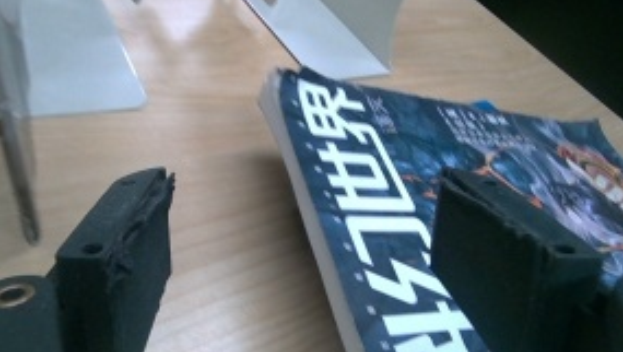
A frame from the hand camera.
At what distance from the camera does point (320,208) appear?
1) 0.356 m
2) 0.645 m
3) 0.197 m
3)
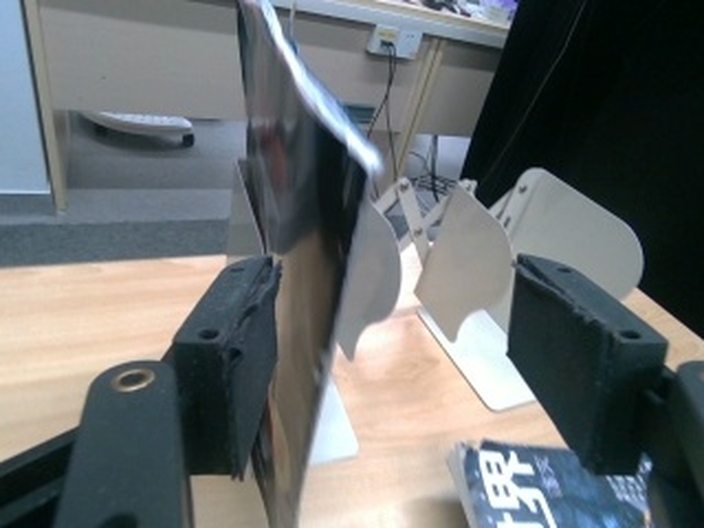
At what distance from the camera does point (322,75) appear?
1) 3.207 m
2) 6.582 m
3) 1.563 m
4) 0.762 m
3)
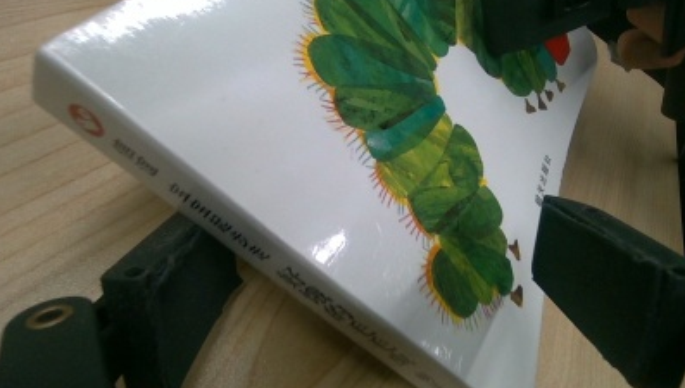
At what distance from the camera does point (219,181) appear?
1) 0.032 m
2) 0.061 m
2)
